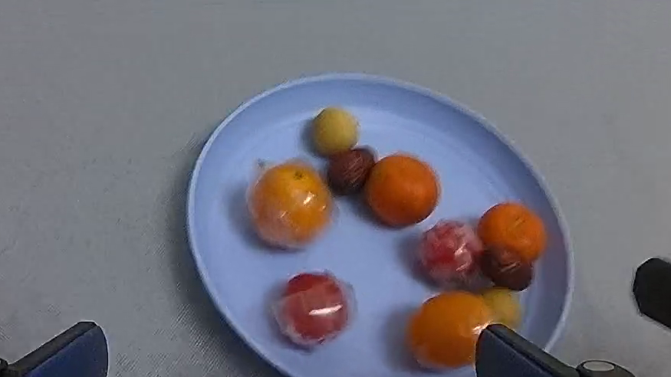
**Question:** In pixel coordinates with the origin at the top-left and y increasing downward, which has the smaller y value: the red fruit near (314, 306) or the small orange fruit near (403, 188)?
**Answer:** The small orange fruit

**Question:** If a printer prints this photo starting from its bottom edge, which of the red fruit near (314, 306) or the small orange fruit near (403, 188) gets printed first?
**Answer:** The red fruit

